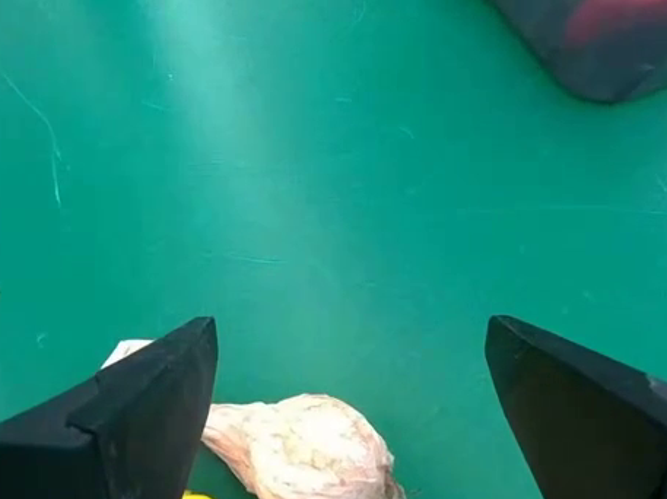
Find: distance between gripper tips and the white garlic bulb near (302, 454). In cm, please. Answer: 4.6
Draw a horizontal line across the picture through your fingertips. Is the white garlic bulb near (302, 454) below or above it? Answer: below
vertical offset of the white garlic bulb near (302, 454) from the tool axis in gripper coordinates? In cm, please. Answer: down: 4.3
